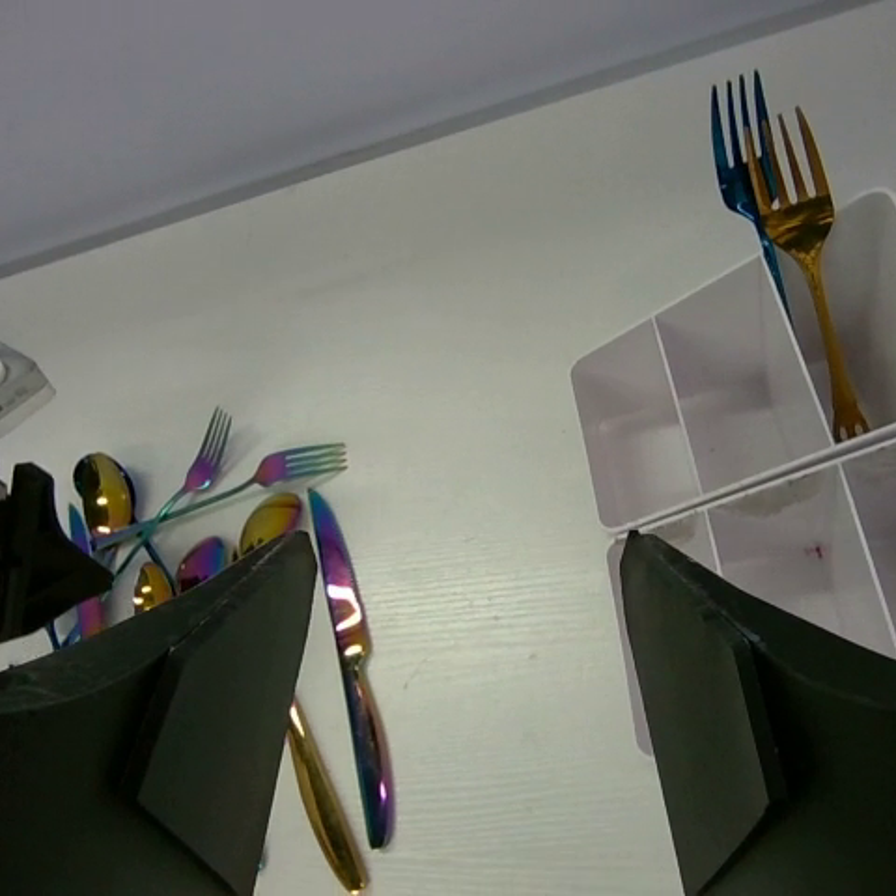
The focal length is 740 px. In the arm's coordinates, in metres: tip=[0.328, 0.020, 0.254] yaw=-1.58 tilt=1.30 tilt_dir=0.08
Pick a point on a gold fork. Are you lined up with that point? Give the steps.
Gold fork: pixel (803, 202)
Spot straight below the gripper: (641, 687)
Gap right in the picture ≈ 0.099 m
Gap up in the picture ≈ 0.164 m
Picture right, in the arm's axes = (cos(yaw), sin(yaw)) = (cos(-1.58), sin(-1.58)) = (-0.009, -1.000)
Picture up, in the arm's axes = (-sin(yaw), cos(yaw)) = (1.000, -0.009)
Move = gap right × picture right + gap up × picture up = 0.099 × (-0.009, -1.000) + 0.164 × (1.000, -0.009) = (0.163, -0.100) m
New position = tip + move = (0.328, 0.020) + (0.163, -0.100) = (0.491, -0.080) m
Length of the move = √(0.163² + (-0.100)²) = 0.191 m
Lined up (within 0.02 m)? 0.191 ≥ 0.02, so no
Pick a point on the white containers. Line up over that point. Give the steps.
White containers: pixel (751, 392)
Spot straight below the gripper: (641, 687)
Gap right in the picture ≈ 0.076 m
Gap up in the picture ≈ 0.149 m
Picture right, in the arm's axes = (cos(yaw), sin(yaw)) = (cos(-1.58), sin(-1.58)) = (-0.009, -1.000)
Picture up, in the arm's axes = (-sin(yaw), cos(yaw)) = (1.000, -0.009)
Move = gap right × picture right + gap up × picture up = 0.076 × (-0.009, -1.000) + 0.149 × (1.000, -0.009) = (0.148, -0.077) m
New position = tip + move = (0.328, 0.020) + (0.148, -0.077) = (0.476, -0.057) m
Length of the move = √(0.148² + (-0.077)²) = 0.167 m
Lined up before the move (within 0.02 m)? 0.167 ≥ 0.02, so no
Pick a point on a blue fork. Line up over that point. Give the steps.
Blue fork: pixel (736, 131)
Spot straight below the gripper: (641, 687)
Gap right in the picture ≈ 0.078 m
Gap up in the picture ≈ 0.185 m
Picture right, in the arm's axes = (cos(yaw), sin(yaw)) = (cos(-1.58), sin(-1.58)) = (-0.009, -1.000)
Picture up, in the arm's axes = (-sin(yaw), cos(yaw)) = (1.000, -0.009)
Move = gap right × picture right + gap up × picture up = 0.078 × (-0.009, -1.000) + 0.185 × (1.000, -0.009) = (0.184, -0.080) m
New position = tip + move = (0.328, 0.020) + (0.184, -0.080) = (0.512, -0.060) m
Length of the move = √(0.184² + (-0.080)²) = 0.201 m
Lined up before the move (within 0.02 m)? 0.201 ≥ 0.02, so no
